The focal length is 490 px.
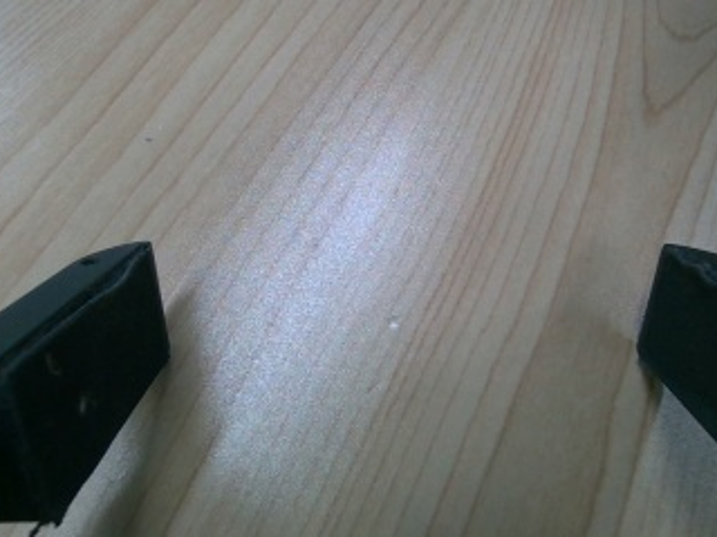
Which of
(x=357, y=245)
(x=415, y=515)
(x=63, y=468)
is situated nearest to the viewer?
(x=63, y=468)

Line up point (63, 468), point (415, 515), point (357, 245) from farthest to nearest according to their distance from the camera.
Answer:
point (357, 245)
point (415, 515)
point (63, 468)

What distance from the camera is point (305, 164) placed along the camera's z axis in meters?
0.113

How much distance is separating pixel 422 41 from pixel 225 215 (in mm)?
70

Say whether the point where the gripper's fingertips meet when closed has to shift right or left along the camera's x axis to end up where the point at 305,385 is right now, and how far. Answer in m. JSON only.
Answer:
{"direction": "left", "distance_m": 0.023}

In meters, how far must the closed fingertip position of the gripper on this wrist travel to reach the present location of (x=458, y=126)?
0.039

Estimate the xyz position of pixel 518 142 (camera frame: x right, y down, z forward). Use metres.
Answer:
(0.038, -0.030, 0.115)

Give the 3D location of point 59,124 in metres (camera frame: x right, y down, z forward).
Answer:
(-0.072, -0.035, 0.118)

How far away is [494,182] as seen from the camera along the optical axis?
4.37 inches

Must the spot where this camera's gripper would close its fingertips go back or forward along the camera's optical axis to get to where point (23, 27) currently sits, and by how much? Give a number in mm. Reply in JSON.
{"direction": "forward", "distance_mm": 19}

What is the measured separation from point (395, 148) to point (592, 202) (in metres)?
0.047

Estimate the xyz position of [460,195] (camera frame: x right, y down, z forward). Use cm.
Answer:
(2.3, -1.7, 11.0)

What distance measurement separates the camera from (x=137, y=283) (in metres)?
0.078

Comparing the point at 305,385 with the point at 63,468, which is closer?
the point at 63,468

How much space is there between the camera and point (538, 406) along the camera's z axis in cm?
9.2

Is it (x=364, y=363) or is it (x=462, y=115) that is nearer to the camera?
(x=364, y=363)

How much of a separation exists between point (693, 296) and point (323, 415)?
6.5 cm

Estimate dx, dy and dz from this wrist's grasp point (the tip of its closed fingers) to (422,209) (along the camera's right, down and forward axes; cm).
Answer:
(0.1, -1.5, -0.3)

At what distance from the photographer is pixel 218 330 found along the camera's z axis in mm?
98

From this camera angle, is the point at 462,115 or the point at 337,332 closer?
the point at 337,332

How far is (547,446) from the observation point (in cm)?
8.9

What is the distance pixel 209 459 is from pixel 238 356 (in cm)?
1.9

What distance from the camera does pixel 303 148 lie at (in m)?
0.115

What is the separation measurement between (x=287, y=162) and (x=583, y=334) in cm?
7.5

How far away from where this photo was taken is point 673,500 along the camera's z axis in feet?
0.279

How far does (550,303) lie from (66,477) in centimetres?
8.8

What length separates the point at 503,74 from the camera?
0.123 meters
